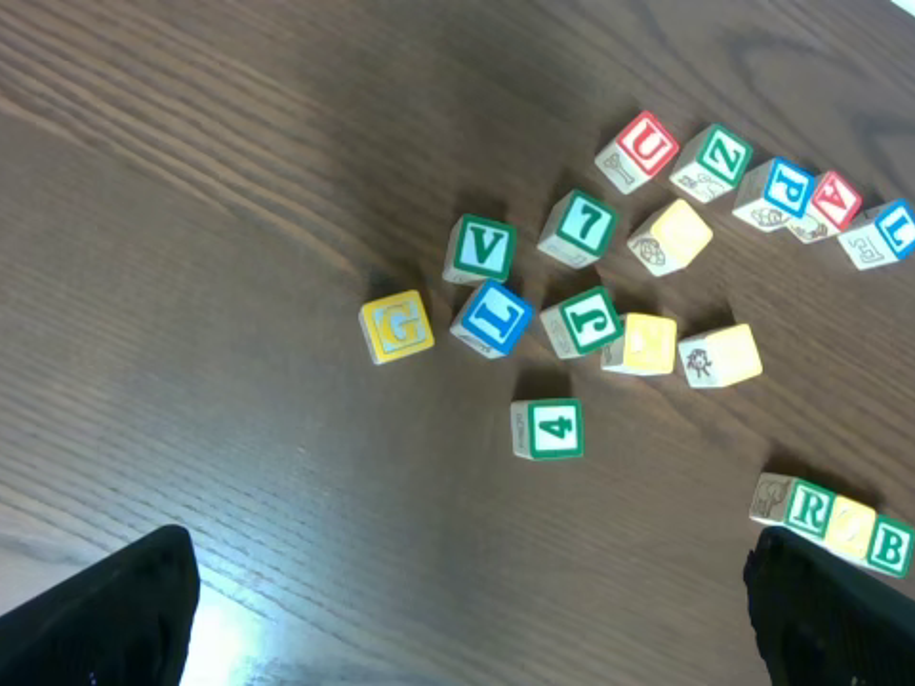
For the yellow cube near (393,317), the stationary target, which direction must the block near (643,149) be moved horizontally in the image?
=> left
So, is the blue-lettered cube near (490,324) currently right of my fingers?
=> yes
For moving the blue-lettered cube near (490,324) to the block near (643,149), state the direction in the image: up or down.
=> up
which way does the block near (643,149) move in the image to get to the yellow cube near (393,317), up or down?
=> down
